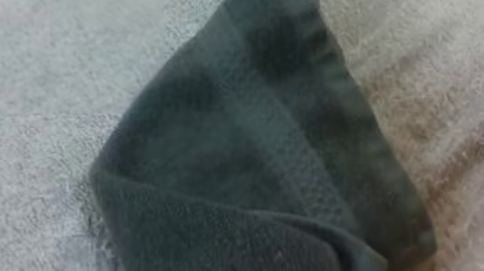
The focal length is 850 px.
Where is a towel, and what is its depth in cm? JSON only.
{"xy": [214, 231], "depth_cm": 38.5}
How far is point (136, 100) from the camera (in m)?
0.45
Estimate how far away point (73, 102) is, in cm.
45.8
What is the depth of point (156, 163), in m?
0.43
